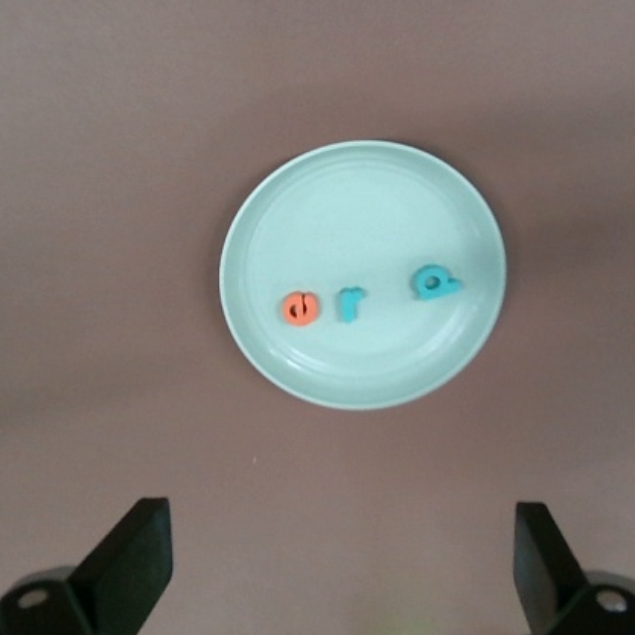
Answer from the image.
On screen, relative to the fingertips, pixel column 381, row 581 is lower.
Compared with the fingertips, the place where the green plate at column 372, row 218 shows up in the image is higher.
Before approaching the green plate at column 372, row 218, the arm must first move 0.00 meters to the right and 0.09 meters up.
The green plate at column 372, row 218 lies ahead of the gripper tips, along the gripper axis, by 0.26 meters.
